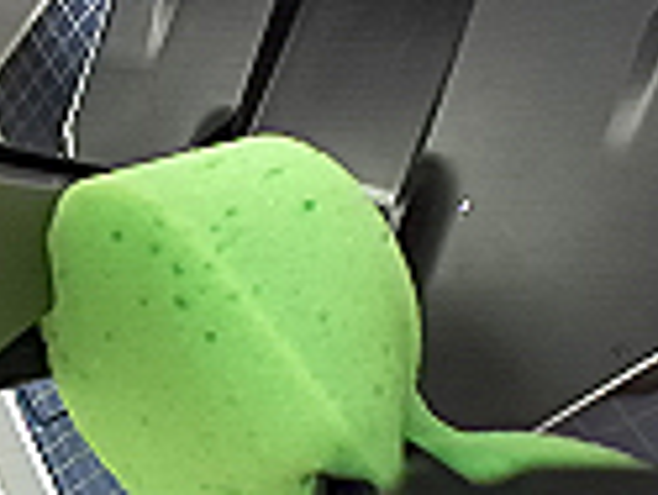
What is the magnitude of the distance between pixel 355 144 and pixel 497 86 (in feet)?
0.458

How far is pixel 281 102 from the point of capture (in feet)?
1.669

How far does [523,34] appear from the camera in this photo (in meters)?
0.407

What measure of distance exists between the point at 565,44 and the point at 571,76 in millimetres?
27

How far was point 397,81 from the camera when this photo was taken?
473 millimetres

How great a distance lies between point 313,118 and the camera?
0.498m

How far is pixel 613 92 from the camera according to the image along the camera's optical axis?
15.27 inches

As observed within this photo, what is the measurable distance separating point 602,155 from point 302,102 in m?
0.282

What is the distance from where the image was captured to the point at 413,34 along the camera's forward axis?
1.544 feet

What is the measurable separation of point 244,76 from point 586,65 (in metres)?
0.310

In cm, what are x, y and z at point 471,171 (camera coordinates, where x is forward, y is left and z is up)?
(41.9, -12.2, 6.7)

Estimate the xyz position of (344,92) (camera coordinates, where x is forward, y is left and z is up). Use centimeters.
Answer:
(48.8, -1.5, 16.3)

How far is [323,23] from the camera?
19.58 inches

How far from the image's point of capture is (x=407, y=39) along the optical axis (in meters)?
0.472
